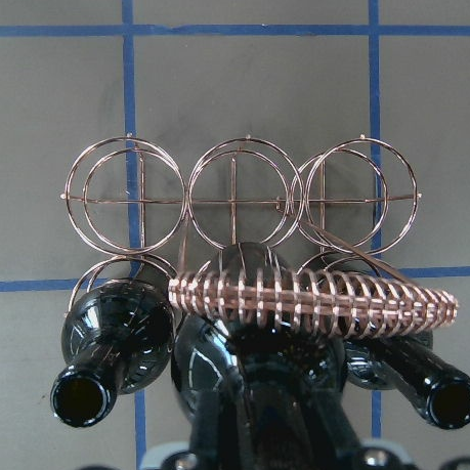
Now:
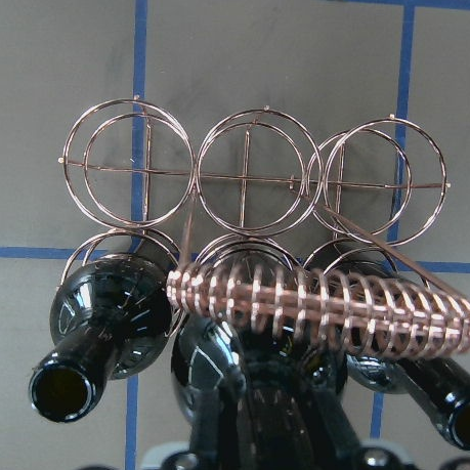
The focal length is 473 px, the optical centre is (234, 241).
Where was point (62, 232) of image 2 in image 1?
[66, 264]
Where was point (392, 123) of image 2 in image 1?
[363, 143]
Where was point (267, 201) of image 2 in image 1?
[256, 221]
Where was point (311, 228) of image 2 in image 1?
[299, 244]
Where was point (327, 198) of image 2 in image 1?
[309, 214]
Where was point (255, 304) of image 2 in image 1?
[241, 301]
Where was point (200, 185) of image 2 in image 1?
[192, 211]
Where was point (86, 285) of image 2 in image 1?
[93, 308]
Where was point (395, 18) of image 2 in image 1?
[362, 47]
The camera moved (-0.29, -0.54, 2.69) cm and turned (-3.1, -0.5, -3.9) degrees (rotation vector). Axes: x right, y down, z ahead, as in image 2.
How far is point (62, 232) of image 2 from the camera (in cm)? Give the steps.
In image 1: (66, 264)
Lens distortion: small
With the camera's turn undone = (66, 264) rotated by (3.1, 0.5, 3.9) degrees = (70, 227)
Parallax in x = 70 - 62 = 8 px, too small to triangulate
Estimated depth ≈ 42.8 cm
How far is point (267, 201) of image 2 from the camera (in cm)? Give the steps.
In image 1: (256, 221)
Lens distortion: small
With the camera's turn undone = (256, 221) rotated by (3.1, 0.5, 3.9) degrees = (262, 197)
Parallax in x = 262 - 267 = -5 px, too small to triangulate
Estimated depth ≈ 43.1 cm
